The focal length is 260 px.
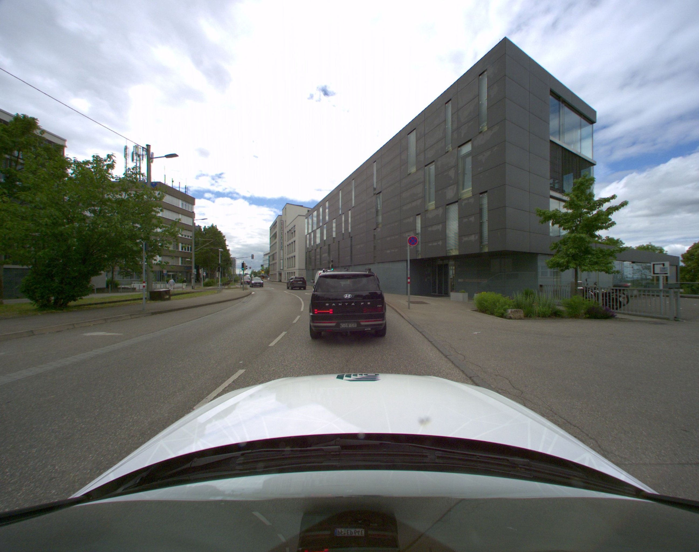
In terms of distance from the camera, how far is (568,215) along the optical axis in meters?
10.4

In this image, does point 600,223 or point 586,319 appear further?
point 600,223

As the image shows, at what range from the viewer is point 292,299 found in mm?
18218

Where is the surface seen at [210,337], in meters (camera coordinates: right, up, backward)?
(-3.84, -1.65, -6.96)

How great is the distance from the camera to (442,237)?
663 inches

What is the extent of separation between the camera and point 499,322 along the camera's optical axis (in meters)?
8.17

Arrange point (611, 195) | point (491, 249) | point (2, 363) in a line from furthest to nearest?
point (491, 249) → point (611, 195) → point (2, 363)

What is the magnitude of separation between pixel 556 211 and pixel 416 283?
458 inches

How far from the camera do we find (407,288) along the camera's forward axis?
20538 mm

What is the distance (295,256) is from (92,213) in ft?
156

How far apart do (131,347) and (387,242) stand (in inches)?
752

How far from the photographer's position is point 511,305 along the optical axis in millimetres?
11180

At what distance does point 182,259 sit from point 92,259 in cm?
5772

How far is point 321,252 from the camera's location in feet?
135

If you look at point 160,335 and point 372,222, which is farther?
point 372,222

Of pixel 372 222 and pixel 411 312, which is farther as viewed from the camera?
pixel 372 222

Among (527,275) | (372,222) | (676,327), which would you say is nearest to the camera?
(676,327)

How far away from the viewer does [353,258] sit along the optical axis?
2921cm

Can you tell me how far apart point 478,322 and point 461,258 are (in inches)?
472

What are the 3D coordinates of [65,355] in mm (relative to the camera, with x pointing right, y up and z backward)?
(-6139, -1706, -5556)

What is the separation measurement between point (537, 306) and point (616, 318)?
278 centimetres

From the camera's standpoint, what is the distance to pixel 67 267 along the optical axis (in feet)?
35.6

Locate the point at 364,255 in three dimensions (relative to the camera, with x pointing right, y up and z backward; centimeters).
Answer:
(101, 194, -2703)
